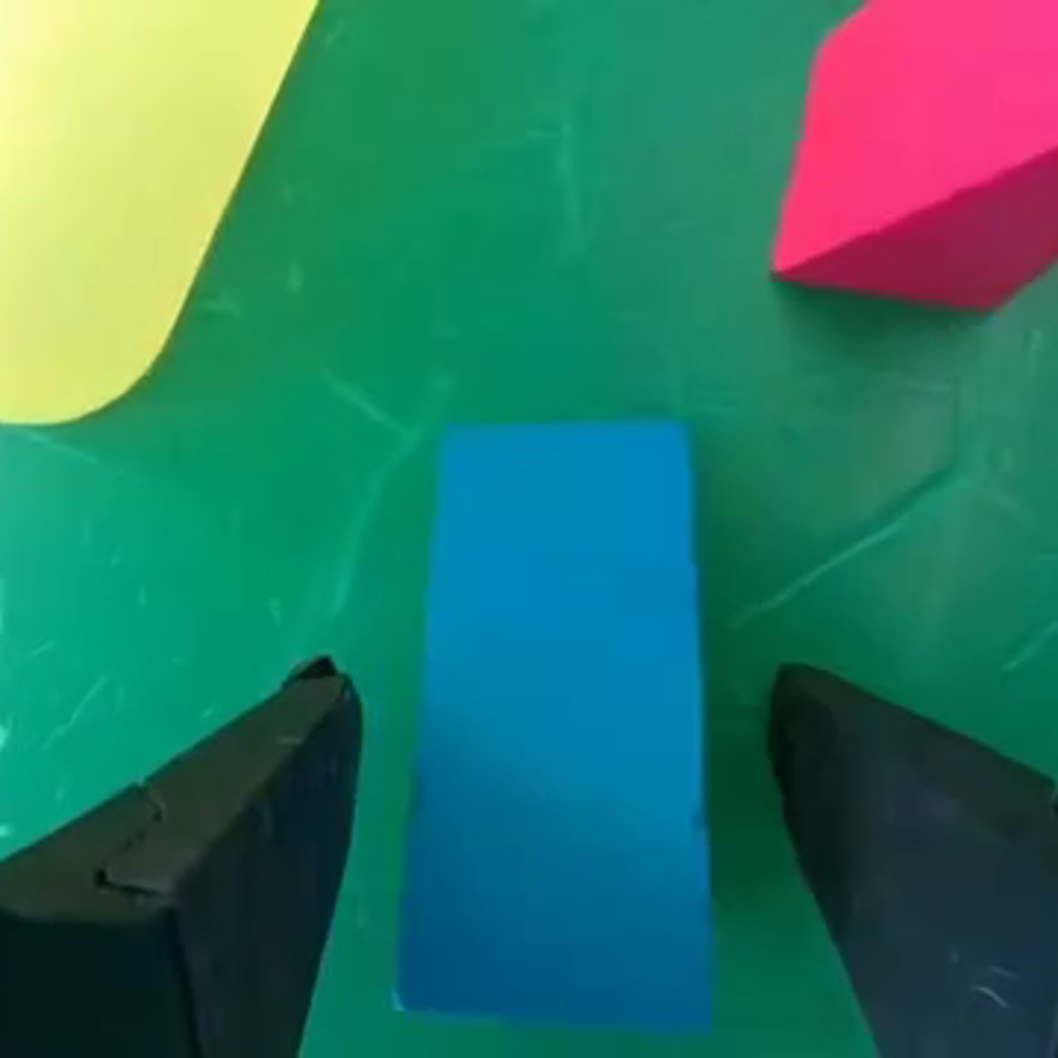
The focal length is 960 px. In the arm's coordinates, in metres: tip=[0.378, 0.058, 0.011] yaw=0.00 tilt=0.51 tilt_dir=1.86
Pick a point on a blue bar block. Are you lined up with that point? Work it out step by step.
Blue bar block: pixel (556, 721)
Going straight down, the gripper lands at: (572, 703)
Error right in the image: about -0.001 m
Error up in the image: about -0.002 m
Image right, in the arm's axes = (cos(yaw), sin(yaw)) = (cos(0.00), sin(0.00)) = (1.000, 0.000)
Image up, in the arm's axes = (-sin(yaw), cos(yaw)) = (0.000, 1.000)
Move = error right * image right + error up * image up = -0.001 * (1.000, 0.000) + (-0.002) * (0.000, 1.000) = (-0.001, -0.002) m
New position = tip + move = (0.378, 0.058) + (-0.001, -0.002) = (0.377, 0.056) m
Distance to move = sqrt((-0.001)^2 + (-0.002)^2) = 0.002 m
Lined up (within 0.02 m)? 0.002 < 0.02, so yes
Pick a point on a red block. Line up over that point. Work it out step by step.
Red block: pixel (1006, 133)
Going straight down, the gripper lands at: (572, 703)
Error right in the image: about 0.038 m
Error up in the image: about 0.045 m
Image right, in the arm's axes = (cos(yaw), sin(yaw)) = (cos(0.00), sin(0.00)) = (1.000, 0.000)
Image up, in the arm's axes = (-sin(yaw), cos(yaw)) = (0.000, 1.000)
Move = error right * image right + error up * image up = 0.038 * (1.000, 0.000) + 0.045 * (0.000, 1.000) = (0.038, 0.045) m
New position = tip + move = (0.378, 0.058) + (0.038, 0.045) = (0.416, 0.103) m
Distance to move = sqrt(0.038^2 + 0.045^2) = 0.059 m
Already lined up (within 0.02 m)? 0.059 >= 0.02, so no
